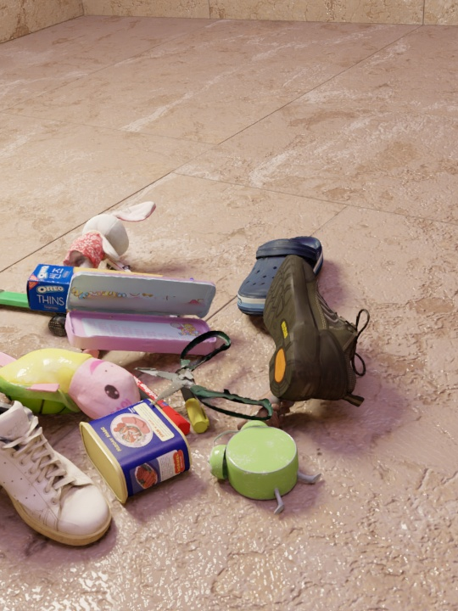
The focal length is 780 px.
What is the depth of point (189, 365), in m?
0.99
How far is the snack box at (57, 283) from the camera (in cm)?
119.7
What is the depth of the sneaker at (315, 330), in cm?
99.4
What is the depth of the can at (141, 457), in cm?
91.9
